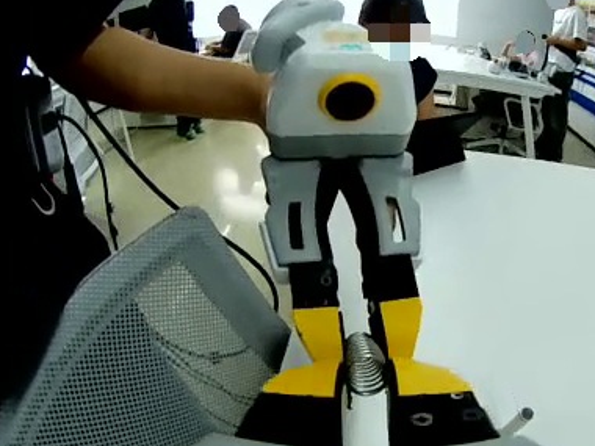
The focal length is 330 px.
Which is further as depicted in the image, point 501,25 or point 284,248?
point 501,25

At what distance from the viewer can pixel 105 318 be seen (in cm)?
21.1

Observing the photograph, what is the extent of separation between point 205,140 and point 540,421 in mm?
3206

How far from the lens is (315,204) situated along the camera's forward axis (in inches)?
6.52

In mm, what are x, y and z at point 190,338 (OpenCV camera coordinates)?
(-98, 101, 270)

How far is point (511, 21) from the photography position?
3.06 metres

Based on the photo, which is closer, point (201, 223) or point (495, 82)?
point (201, 223)

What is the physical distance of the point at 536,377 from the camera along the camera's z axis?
0.776 feet

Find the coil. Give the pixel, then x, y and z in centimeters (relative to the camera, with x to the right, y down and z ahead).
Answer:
[364, 360], at (2.5, 5.6, 12.4)

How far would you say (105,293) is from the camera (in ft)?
0.70

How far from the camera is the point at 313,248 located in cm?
15.6

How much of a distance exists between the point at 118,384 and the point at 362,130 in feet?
0.82

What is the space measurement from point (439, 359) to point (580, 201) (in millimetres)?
485

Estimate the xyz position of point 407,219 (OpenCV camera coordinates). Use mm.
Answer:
(56, -1, 161)

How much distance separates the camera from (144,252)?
24.3cm

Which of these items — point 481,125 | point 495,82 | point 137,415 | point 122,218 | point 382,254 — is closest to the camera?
point 382,254

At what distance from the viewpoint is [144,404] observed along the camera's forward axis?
21.9cm

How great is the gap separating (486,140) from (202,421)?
256.5 centimetres
